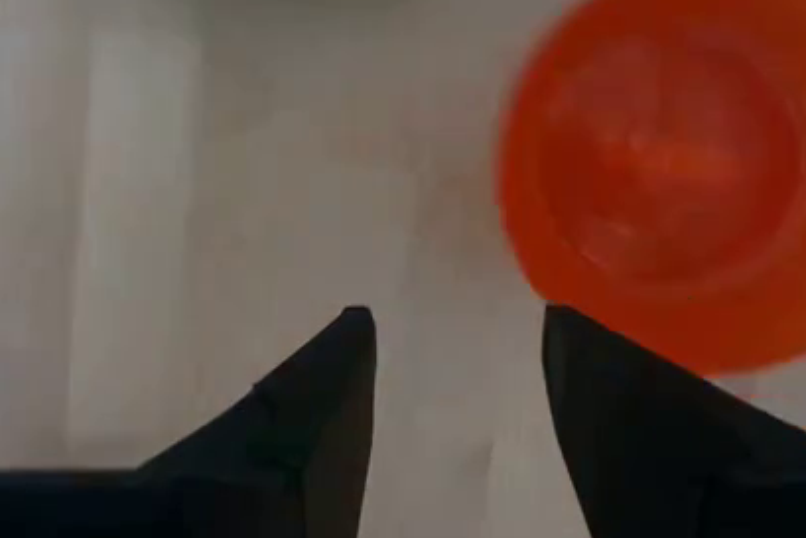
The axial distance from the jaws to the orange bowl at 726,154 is four inches.
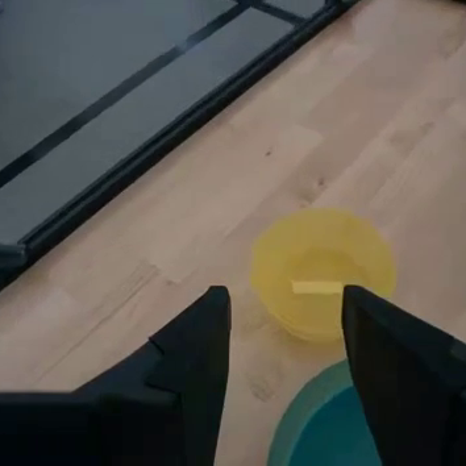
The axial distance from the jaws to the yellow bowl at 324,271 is eleven inches.
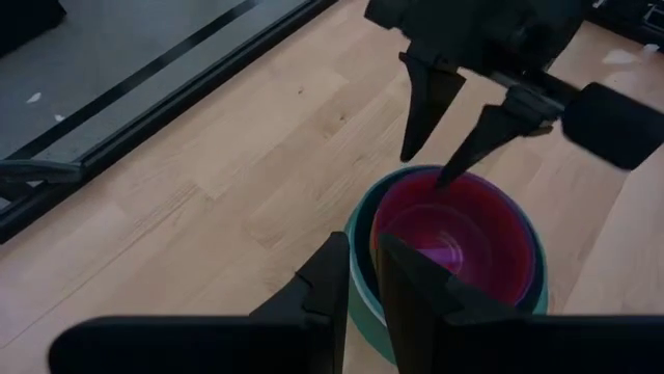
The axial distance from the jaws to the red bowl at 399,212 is seven inches.
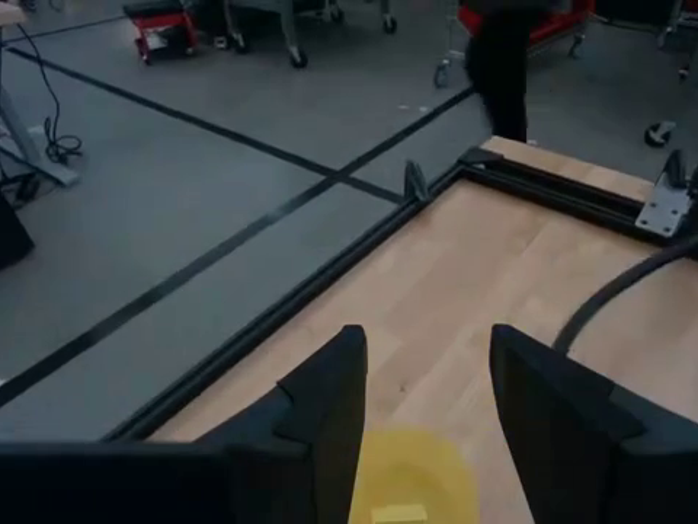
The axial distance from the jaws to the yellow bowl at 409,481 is nine inches.
